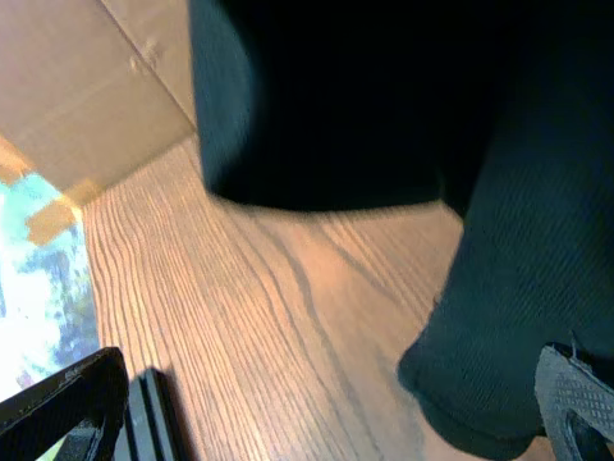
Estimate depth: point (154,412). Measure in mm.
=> 343 mm
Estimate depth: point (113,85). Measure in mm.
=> 564 mm
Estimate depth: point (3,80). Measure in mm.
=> 515 mm
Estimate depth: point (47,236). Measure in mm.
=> 646 mm
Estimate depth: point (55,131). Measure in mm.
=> 571 mm
